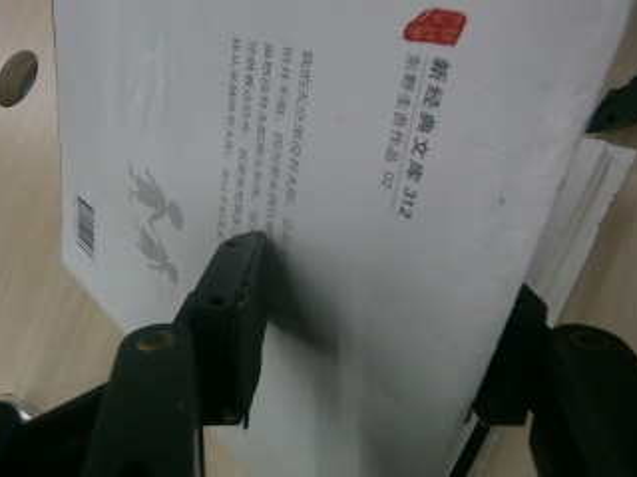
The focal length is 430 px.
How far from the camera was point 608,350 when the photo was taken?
0.218ft

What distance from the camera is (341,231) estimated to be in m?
0.088

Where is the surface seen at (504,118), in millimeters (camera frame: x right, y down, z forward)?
(28, -18, 65)

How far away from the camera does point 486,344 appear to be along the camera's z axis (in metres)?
0.072

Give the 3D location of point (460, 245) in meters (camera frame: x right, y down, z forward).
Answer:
(0.023, 0.001, 0.071)

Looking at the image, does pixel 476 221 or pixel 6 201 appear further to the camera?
pixel 6 201

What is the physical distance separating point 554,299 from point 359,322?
114 mm

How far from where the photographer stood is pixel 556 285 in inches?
6.74

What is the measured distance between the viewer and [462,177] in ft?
0.226

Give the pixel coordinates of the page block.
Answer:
(598,195)

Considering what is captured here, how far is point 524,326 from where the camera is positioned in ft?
0.245

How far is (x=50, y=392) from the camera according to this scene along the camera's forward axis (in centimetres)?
25.3

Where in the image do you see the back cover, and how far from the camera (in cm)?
[323, 150], 8.8 cm

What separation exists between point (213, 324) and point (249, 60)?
2.33 inches

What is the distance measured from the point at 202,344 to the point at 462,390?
0.151 feet

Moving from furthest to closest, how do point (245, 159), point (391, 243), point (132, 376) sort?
point (245, 159) → point (391, 243) → point (132, 376)

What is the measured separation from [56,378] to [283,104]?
0.247m

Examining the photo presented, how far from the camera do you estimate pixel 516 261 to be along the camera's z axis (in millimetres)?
65

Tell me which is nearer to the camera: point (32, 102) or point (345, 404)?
point (345, 404)
